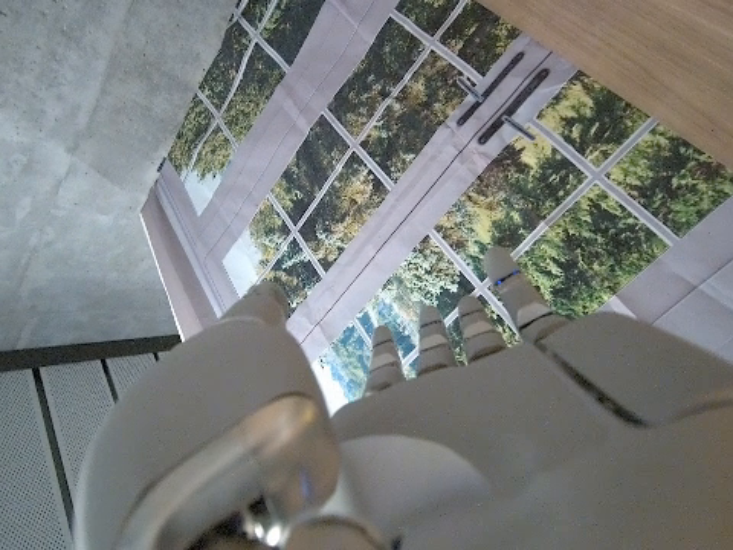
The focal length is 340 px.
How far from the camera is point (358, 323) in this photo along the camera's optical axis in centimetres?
60.6

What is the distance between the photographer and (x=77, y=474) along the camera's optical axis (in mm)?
1082

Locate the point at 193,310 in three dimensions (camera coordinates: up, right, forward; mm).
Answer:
(-84, -433, 854)

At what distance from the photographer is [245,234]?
0.783 metres

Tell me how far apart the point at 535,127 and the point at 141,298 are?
149.9 cm

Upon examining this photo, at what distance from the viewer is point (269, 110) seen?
774 mm

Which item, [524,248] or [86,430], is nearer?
[524,248]

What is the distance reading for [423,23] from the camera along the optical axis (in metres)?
0.594

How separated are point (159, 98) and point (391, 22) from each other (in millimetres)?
694

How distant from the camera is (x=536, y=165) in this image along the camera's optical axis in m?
0.479

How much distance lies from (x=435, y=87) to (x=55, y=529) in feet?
4.709

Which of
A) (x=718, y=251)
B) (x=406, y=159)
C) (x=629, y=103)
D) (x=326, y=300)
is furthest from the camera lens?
(x=326, y=300)

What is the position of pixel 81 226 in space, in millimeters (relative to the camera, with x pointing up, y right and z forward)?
(134, -873, 1060)

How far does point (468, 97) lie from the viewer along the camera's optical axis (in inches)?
21.17

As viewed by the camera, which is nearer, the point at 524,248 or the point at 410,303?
the point at 524,248

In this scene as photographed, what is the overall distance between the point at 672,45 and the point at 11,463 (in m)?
1.659

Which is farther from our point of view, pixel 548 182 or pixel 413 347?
pixel 413 347

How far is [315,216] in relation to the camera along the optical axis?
677mm

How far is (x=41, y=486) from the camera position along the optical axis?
101.2 centimetres

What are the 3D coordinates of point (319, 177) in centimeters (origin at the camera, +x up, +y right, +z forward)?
(17.5, -9.2, 67.8)

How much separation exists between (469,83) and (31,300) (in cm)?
143.3

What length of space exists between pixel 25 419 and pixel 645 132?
1704mm

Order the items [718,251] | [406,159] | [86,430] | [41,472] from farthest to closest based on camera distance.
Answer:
[86,430], [41,472], [406,159], [718,251]
